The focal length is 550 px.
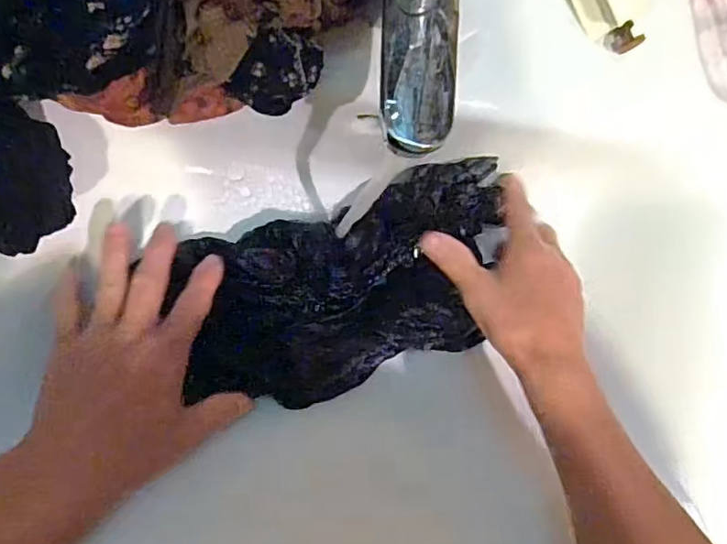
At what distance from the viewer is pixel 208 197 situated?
16.14 inches

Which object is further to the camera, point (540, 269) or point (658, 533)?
point (540, 269)

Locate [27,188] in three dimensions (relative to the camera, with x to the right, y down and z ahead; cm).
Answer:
(-17.5, -4.3, 27.8)

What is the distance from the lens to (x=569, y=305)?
344mm

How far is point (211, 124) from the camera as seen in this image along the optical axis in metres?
0.406

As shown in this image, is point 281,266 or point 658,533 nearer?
point 658,533

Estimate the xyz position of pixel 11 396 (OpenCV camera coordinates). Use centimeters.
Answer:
(-20.9, 7.3, 30.7)

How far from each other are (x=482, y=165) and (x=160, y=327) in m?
0.239

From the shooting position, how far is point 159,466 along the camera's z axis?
0.295 metres

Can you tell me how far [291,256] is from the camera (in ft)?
1.316

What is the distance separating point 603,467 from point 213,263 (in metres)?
0.254

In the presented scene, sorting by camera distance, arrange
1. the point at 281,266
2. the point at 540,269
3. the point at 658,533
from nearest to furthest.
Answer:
the point at 658,533 → the point at 540,269 → the point at 281,266

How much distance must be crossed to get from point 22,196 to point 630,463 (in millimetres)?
345

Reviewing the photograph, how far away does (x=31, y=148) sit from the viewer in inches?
11.04

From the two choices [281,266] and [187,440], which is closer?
[187,440]

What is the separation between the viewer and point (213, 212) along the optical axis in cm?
41.2

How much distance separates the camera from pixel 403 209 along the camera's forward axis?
0.414 meters

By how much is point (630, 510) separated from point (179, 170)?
1.160ft

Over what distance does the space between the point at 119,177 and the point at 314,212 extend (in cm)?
14.6

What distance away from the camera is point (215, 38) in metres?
0.236

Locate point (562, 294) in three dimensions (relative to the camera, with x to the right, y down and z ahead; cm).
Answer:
(12.3, 1.5, 34.7)

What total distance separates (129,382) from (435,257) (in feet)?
0.668

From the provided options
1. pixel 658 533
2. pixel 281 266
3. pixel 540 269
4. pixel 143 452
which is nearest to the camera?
pixel 658 533
